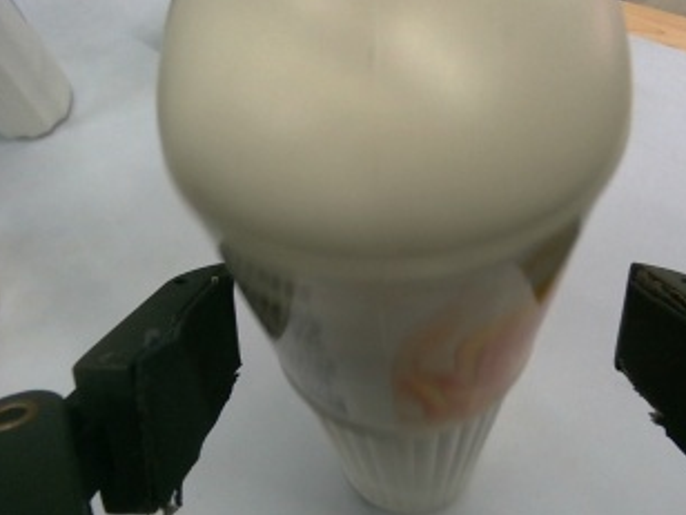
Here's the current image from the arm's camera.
From the viewpoint, the spot at (680, 108) is farther than the spot at (555, 389) by approximately 86mm.
Of the spot at (79, 179) and the spot at (108, 85), the shallower in depth is the spot at (79, 179).
Between the spot at (132, 125) and the spot at (678, 146), the one that comes first in depth is the spot at (678, 146).
The estimated depth of the spot at (172, 215) from the camera is 281mm.
The distance from the spot at (79, 179) to the spot at (132, 125) is 51mm.
distance from the spot at (108, 85) to the spot at (172, 215) is roughly 151mm
